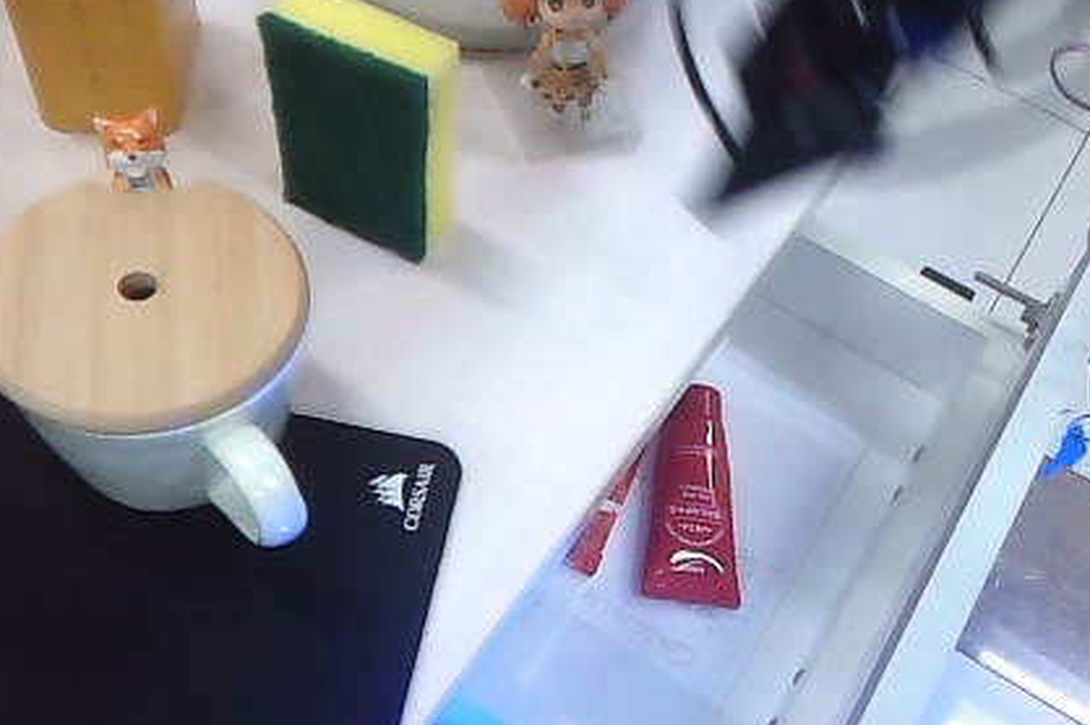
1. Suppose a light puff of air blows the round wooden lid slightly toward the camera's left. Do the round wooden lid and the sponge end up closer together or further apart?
further apart
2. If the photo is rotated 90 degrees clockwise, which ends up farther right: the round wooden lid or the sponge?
the sponge
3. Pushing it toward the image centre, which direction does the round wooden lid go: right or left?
right
